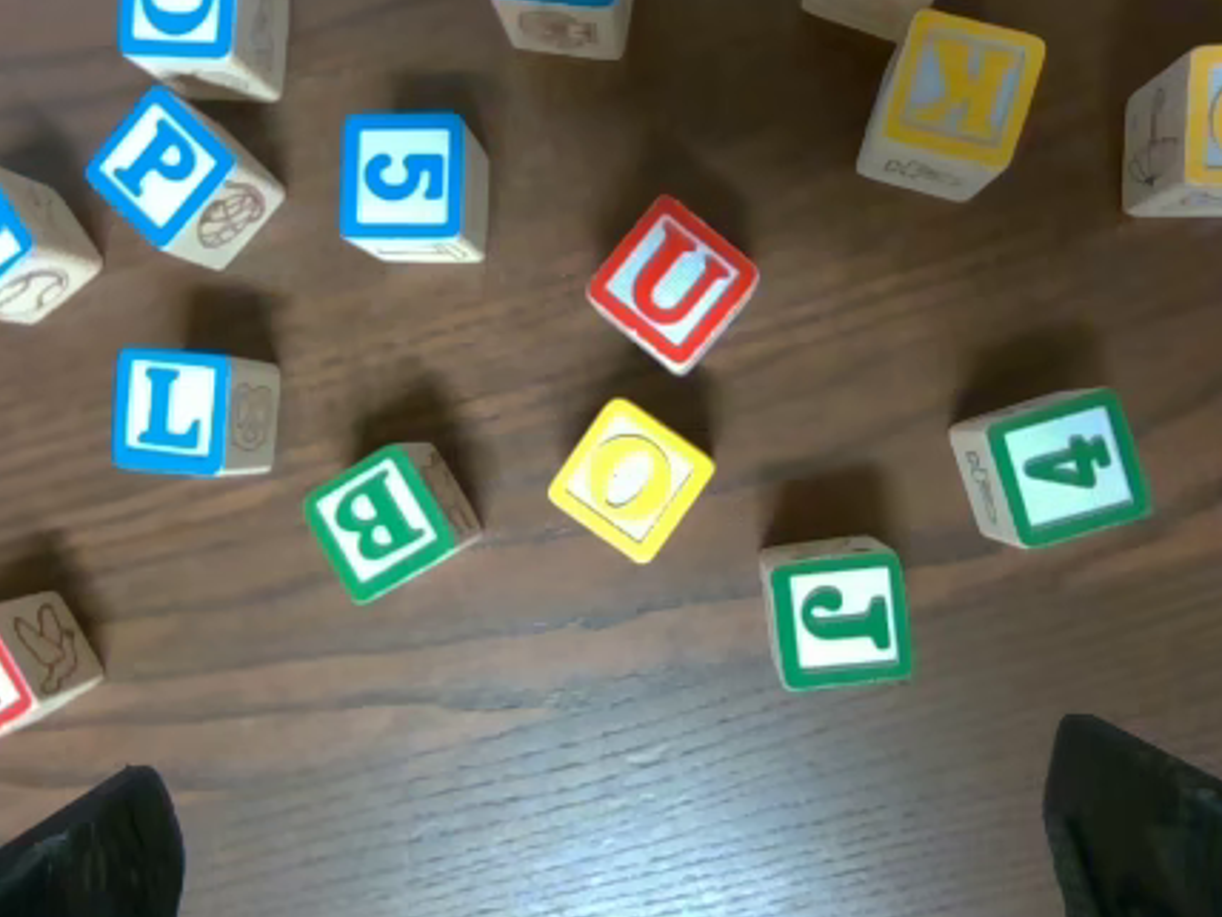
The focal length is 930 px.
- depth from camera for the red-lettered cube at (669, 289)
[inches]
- I'd estimate 8.6 inches.
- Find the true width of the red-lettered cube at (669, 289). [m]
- I'd put it at 0.031 metres.
